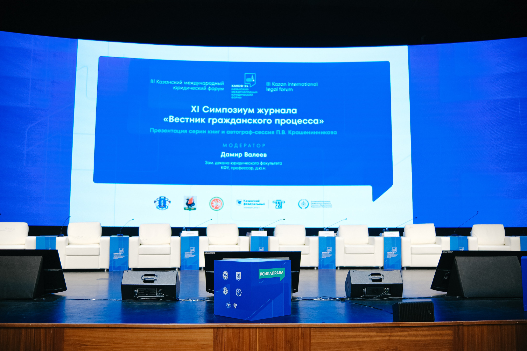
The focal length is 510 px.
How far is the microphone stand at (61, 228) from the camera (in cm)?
941.2
